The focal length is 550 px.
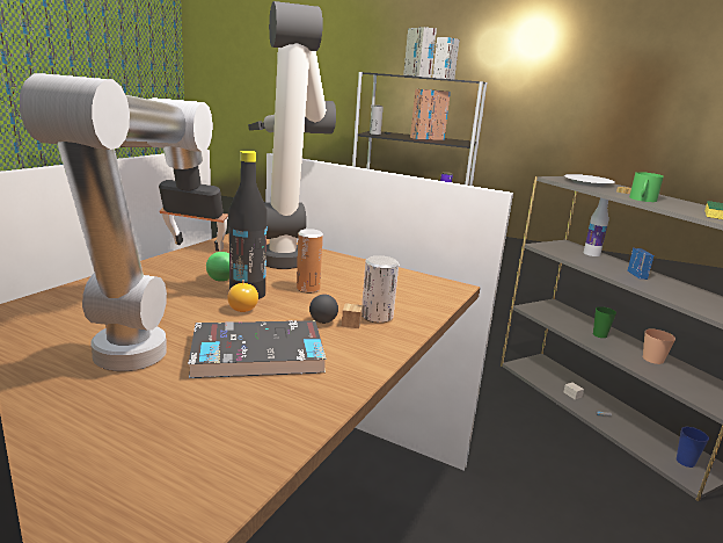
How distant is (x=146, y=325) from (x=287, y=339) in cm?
22.8

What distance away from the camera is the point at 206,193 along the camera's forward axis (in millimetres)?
1030

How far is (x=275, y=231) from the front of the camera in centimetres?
130.8

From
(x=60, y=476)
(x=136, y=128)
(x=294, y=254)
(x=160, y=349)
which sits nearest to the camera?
(x=60, y=476)

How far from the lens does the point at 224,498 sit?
0.617 metres

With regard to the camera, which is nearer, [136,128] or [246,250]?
[136,128]

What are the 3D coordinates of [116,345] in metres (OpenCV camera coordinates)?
(-0.384, 0.115, 0.854)

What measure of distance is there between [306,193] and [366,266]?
646 millimetres

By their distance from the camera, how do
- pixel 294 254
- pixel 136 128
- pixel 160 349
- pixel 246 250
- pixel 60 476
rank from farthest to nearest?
pixel 294 254 → pixel 246 250 → pixel 160 349 → pixel 136 128 → pixel 60 476

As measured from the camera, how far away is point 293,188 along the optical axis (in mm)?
1281

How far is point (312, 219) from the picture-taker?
1.657 meters

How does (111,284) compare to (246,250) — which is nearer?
(111,284)

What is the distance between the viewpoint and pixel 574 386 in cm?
205.1

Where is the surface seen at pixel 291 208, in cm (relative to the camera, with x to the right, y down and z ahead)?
(-16.8, -15.1, 130.3)

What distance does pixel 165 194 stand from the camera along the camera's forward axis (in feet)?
3.443

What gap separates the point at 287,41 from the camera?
3.668 ft

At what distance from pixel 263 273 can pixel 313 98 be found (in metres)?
0.481

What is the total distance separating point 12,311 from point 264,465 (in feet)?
2.131

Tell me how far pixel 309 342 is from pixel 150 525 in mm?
408

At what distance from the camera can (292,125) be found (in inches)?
47.52

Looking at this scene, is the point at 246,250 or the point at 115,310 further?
the point at 246,250

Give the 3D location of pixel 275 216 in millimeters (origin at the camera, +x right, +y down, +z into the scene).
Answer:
(-206, -131, 1298)

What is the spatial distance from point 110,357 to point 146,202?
28.67 inches
